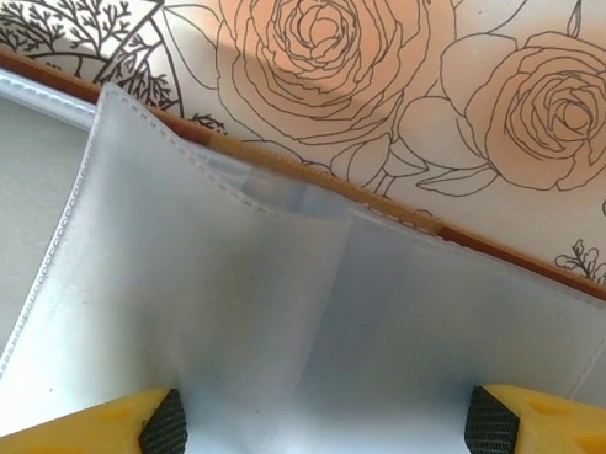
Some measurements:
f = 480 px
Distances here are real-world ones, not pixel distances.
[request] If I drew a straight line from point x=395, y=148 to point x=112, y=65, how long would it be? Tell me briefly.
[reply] Close to 53 mm.
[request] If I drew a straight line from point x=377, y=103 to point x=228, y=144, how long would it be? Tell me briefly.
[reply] Close to 27 mm.
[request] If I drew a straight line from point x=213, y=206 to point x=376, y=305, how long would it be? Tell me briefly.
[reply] Close to 33 mm.
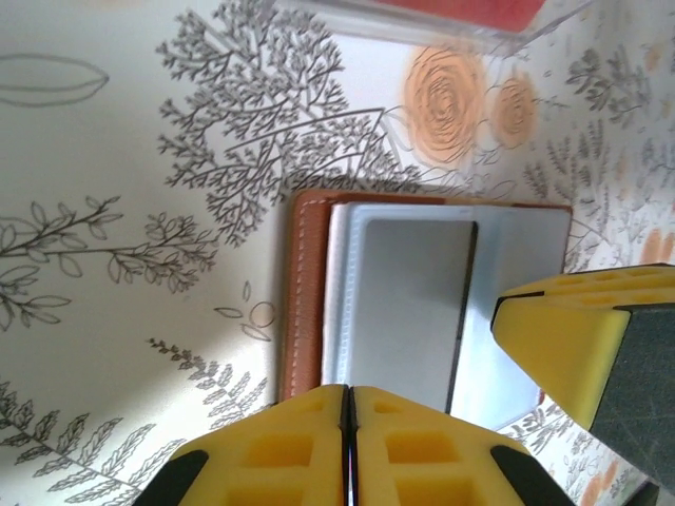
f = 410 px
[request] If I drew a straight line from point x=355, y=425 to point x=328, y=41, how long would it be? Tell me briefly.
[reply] Close to 91 mm.
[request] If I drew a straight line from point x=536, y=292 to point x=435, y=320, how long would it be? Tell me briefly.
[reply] Close to 36 mm.
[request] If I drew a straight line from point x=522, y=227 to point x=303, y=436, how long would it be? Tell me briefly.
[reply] Close to 129 mm.
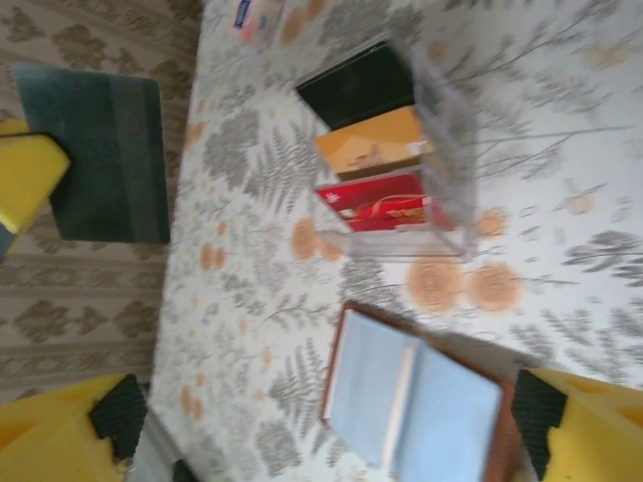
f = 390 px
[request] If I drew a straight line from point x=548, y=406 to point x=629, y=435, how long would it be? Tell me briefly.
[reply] Close to 20 mm.
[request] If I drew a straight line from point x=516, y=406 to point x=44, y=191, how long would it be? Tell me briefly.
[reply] Close to 189 mm.
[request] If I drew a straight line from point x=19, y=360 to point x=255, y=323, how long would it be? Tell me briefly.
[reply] Close to 433 mm.
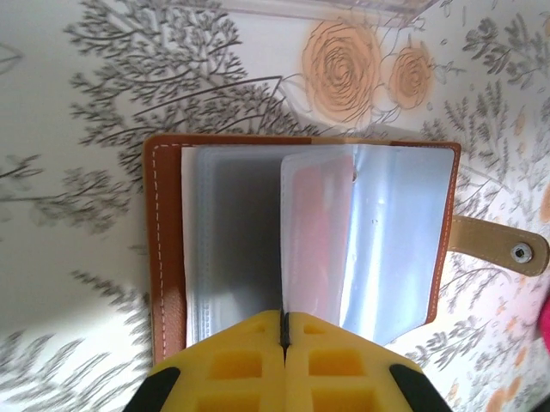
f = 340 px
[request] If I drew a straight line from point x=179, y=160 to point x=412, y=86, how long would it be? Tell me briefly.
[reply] Close to 113 mm.
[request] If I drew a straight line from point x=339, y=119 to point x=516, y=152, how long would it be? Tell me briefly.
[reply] Close to 165 mm.
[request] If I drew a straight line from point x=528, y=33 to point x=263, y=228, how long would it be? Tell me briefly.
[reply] Close to 210 mm.
